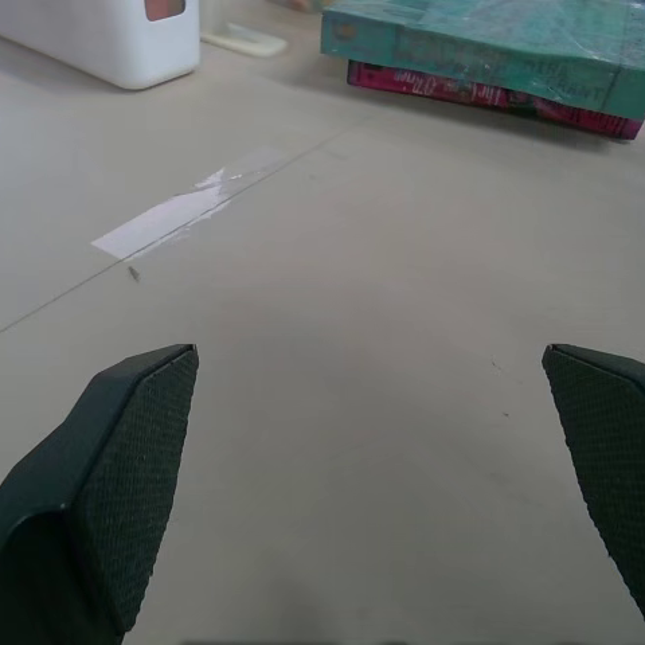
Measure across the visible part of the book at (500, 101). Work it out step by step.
Real size ≈ 22.1 cm
Endpoints: (349, 71), (639, 129)
Size in the image = √((639 - 349)² + (129 - 71)²) = 296 px
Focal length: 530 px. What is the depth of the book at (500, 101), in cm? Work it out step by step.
Depth = focal length × real size / size in the image = 530 × 22.1 / 296 = 39.6 cm
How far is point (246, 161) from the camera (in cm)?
33.5
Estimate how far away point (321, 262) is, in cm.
27.0
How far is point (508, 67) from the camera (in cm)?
36.5
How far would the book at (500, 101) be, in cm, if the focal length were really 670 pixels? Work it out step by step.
Depth = focal length × real size / size in the image = 670 × 22.1 / 296 = 50.0 cm
